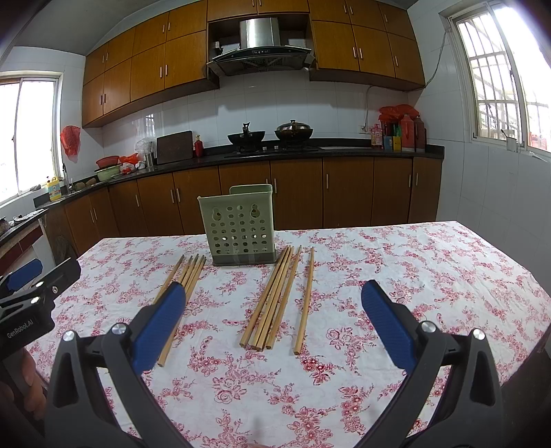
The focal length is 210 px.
Does moving the green perforated utensil holder @ column 238, row 220 to where the red floral cloth @ column 224, row 394 is mean moving it farther from the camera or closer to the camera?
A. farther
B. closer
B
On the screen, to get to the green perforated utensil holder @ column 238, row 220, which vertical direction does the red floral cloth @ column 224, row 394 need to take?
A. down
B. up
B
The gripper's maximum opening is 30 cm. Is the green perforated utensil holder @ column 238, row 220 too wide to go between the fingers?
A. No
B. Yes
A
